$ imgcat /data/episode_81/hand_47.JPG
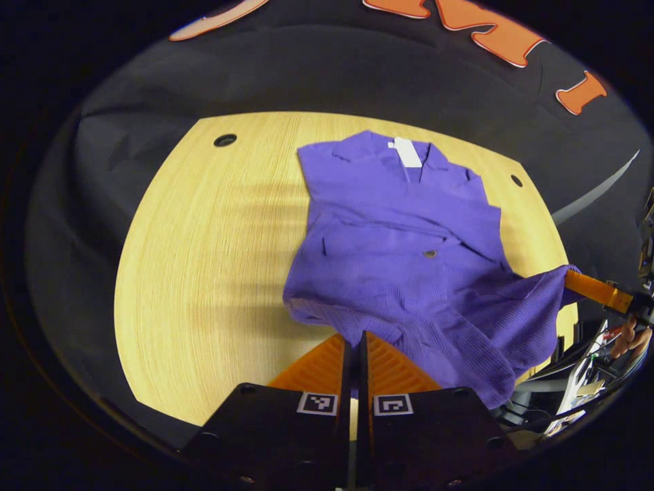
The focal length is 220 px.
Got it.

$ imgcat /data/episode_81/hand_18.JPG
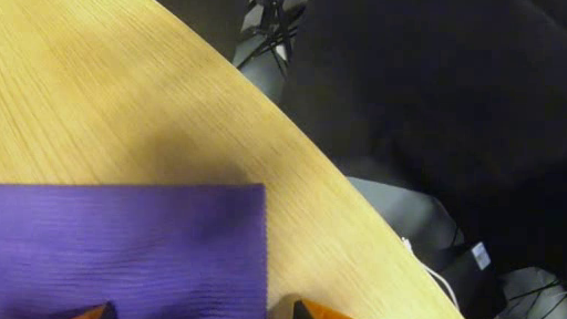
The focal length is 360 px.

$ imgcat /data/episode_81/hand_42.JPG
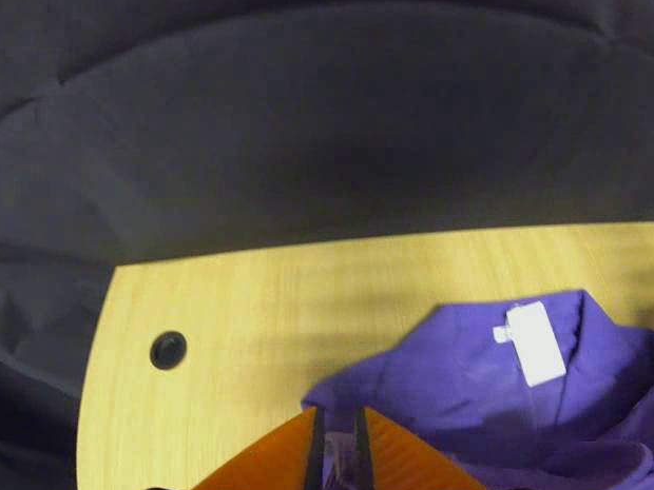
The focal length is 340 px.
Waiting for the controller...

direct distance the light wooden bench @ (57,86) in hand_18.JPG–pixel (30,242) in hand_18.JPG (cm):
9.8
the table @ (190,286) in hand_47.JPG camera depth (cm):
29.0
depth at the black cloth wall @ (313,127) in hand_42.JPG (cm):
21.2
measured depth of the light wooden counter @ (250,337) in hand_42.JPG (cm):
37.3
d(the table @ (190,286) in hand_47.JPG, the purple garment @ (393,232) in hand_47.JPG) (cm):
34.6
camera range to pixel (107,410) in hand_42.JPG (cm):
33.5
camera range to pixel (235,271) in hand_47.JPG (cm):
30.8
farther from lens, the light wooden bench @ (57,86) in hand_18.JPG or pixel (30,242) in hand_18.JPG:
light wooden bench @ (57,86) in hand_18.JPG
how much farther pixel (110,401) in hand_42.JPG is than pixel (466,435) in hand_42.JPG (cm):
9.2
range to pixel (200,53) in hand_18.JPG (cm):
18.8
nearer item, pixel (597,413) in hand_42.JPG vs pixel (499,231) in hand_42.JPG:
pixel (597,413) in hand_42.JPG
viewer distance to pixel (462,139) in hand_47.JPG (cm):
49.2
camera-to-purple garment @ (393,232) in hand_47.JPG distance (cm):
34.1
